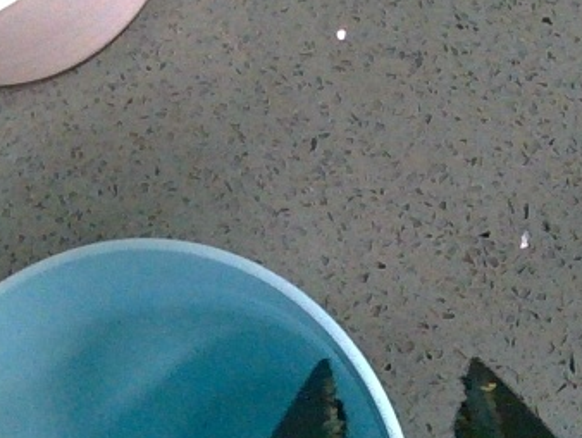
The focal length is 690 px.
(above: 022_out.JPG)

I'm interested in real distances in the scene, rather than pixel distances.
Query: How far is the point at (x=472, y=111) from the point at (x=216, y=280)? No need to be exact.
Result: About 4 inches.
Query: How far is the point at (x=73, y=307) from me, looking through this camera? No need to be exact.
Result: About 5 inches.
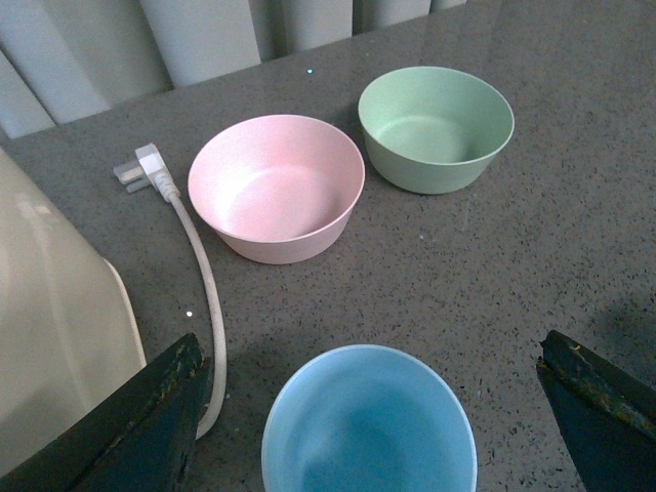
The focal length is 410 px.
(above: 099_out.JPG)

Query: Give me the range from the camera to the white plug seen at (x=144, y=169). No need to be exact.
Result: About 12 inches.
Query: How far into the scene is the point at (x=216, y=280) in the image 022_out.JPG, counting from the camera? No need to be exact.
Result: About 4 inches.
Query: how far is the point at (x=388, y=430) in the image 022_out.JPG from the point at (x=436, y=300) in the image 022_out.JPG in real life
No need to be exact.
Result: About 3 inches.
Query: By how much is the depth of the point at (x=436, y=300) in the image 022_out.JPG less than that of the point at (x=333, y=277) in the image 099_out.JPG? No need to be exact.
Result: 4 inches.
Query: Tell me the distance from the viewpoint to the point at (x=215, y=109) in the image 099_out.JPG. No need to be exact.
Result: About 15 inches.
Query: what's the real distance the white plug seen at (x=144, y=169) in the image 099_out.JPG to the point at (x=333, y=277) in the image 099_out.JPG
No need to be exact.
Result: About 7 inches.
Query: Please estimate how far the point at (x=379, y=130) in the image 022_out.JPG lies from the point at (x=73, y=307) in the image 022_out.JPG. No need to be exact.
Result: About 4 inches.
